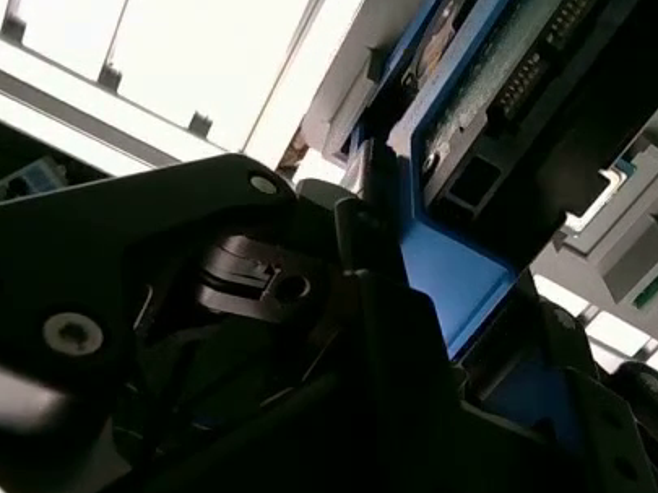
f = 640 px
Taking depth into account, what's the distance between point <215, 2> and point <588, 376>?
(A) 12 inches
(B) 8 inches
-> (B) 8 inches
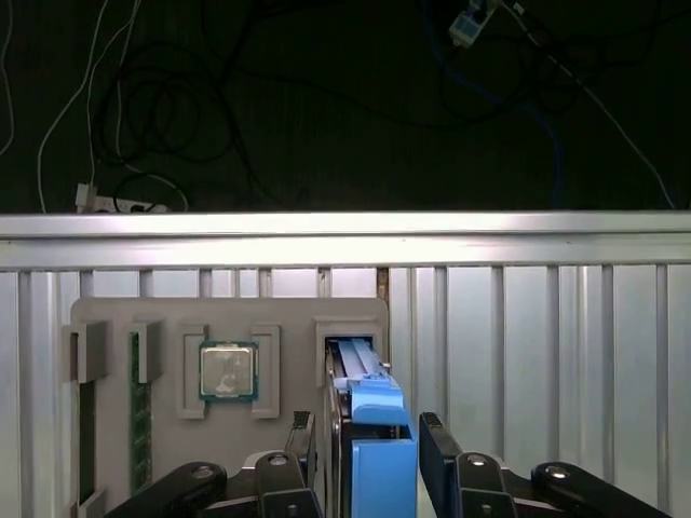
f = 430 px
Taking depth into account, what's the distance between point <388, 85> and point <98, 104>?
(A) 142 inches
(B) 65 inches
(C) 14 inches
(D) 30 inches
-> (D) 30 inches
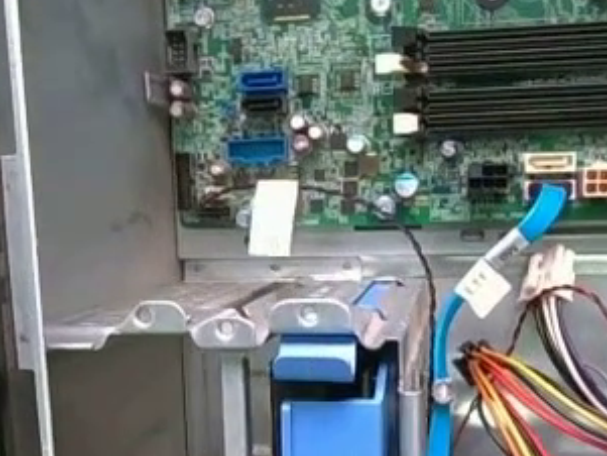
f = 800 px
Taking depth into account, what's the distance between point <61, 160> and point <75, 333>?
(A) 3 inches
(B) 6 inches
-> (A) 3 inches
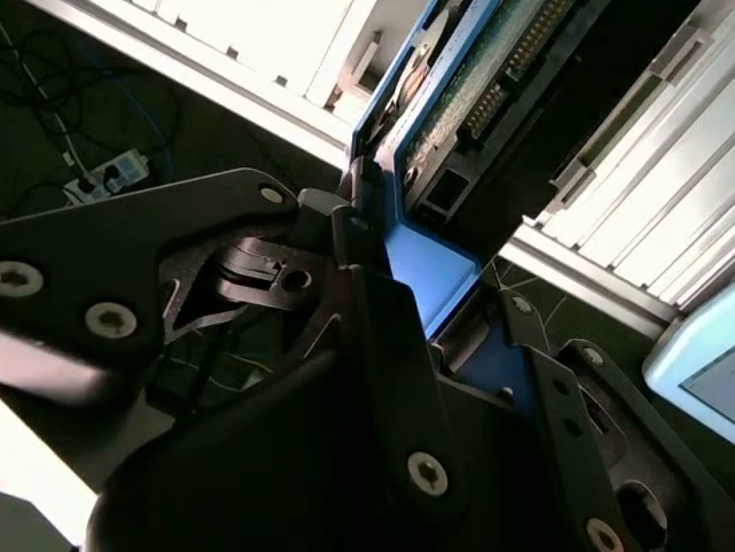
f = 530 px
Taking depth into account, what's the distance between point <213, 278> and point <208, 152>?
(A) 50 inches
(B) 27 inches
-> (A) 50 inches
